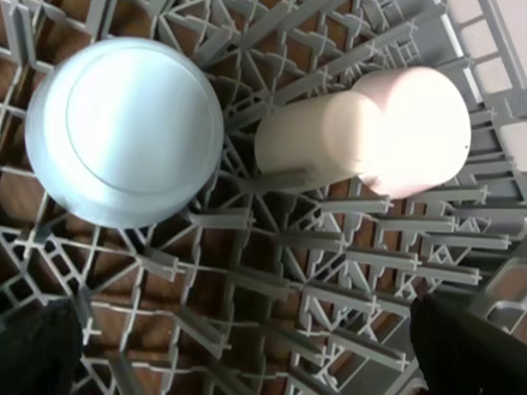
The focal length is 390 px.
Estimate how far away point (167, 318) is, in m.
0.302
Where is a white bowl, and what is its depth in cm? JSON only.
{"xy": [418, 125], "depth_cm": 31.0}
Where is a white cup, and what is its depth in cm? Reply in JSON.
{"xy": [316, 143], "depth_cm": 26.6}
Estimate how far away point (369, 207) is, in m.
0.312
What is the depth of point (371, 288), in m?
0.381
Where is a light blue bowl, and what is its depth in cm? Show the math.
Location: (124, 131)
Edges: (44, 187), (206, 79)
Apparent span = sqrt((206 - 44)^2 + (187 - 79)^2) = 195 px
Physical span: about 11.1 cm
Depth = focal length * physical span / apparent span = 390 * 11.1 / 195 = 22.2 cm
